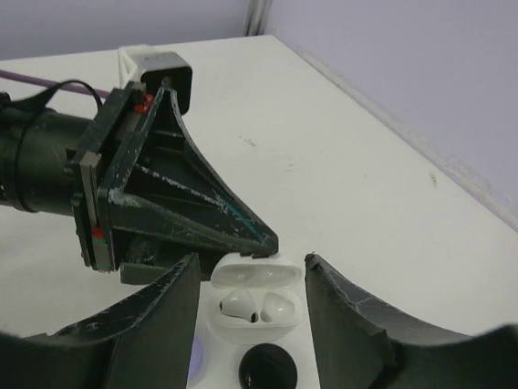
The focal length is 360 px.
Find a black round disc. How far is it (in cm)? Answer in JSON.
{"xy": [268, 372], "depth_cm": 28.3}
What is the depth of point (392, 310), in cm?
8.8
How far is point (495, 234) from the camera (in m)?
0.50
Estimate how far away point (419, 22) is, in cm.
52.0
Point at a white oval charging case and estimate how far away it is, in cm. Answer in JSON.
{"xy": [248, 283], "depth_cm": 17.5}
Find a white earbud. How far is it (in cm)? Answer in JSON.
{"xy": [237, 305], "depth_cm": 16.9}
